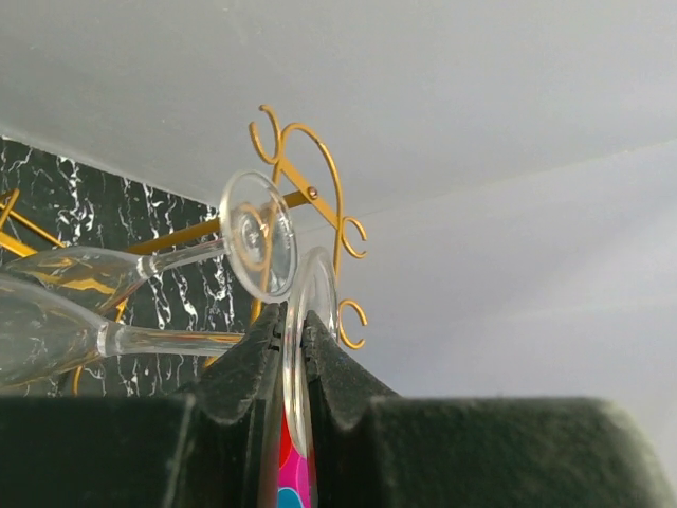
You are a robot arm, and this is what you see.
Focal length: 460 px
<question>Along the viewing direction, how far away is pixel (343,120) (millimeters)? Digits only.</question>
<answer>582</answer>
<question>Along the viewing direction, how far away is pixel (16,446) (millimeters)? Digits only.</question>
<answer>29</answer>
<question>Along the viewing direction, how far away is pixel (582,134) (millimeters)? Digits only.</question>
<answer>728</answer>
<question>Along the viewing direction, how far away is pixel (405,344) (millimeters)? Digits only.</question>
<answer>898</answer>
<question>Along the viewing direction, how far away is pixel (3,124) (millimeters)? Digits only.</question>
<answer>441</answer>
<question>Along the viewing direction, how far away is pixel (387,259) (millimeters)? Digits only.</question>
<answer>938</answer>
